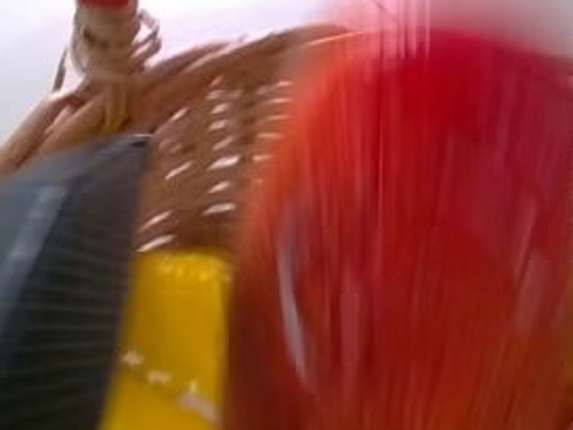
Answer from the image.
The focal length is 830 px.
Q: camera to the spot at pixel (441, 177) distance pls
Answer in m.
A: 0.10 meters.
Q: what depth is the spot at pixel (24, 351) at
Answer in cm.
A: 7 centimeters.
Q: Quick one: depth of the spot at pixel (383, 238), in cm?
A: 10 centimeters.
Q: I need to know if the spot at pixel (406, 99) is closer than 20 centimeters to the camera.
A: Yes.
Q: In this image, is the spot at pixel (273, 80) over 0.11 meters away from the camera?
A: Yes.
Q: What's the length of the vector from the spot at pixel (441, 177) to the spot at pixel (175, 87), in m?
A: 0.10 meters.
